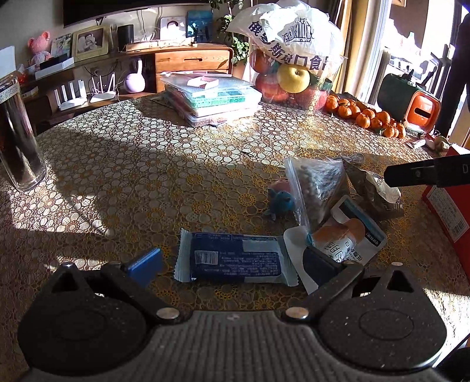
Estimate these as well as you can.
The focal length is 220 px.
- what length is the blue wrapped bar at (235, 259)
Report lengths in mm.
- 96 mm
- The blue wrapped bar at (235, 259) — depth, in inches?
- 6.7 in
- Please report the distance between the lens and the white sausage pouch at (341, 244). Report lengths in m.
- 0.182 m
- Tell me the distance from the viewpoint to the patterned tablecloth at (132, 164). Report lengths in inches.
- 10.6 in
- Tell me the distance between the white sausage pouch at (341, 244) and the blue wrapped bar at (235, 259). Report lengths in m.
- 0.098 m
